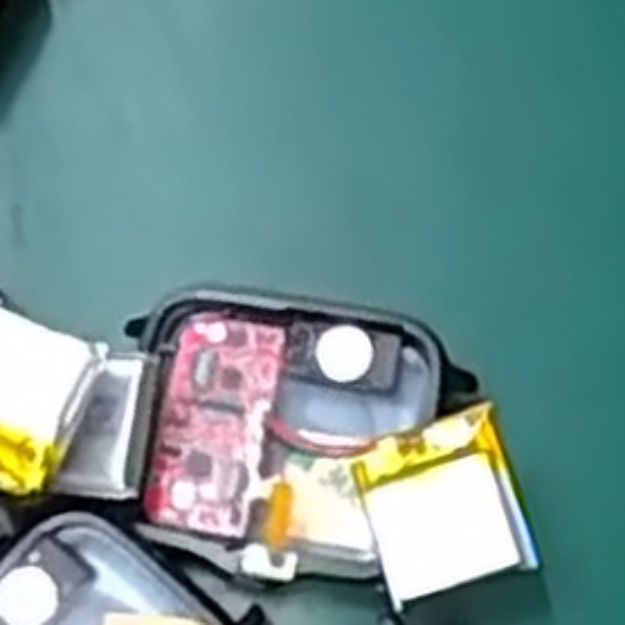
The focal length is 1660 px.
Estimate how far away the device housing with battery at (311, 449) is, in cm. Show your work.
Endpoints: (135, 492), (517, 492)
Real size ~ 5.2 cm
Apparent size = 517 - 135 = 382 px
Distance = focal length * real size / apparent size = 1660 * 5.2 / 382 = 22.6 cm
